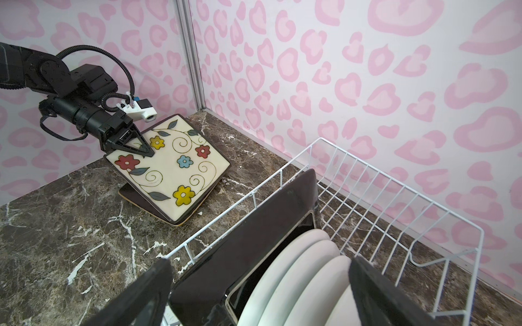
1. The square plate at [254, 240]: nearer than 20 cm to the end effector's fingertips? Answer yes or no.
Yes.
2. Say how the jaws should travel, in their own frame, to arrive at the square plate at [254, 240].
Left 0.7 cm / down 6.5 cm / forward 7.6 cm.
